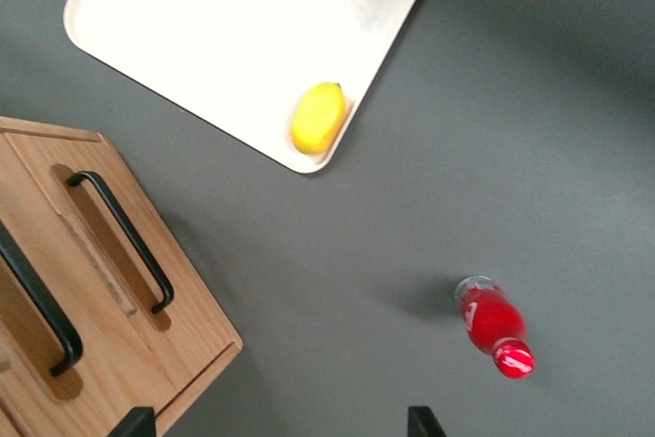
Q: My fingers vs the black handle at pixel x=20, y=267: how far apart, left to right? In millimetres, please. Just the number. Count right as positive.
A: -194
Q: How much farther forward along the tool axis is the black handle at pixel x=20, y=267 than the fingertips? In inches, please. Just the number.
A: 6.0
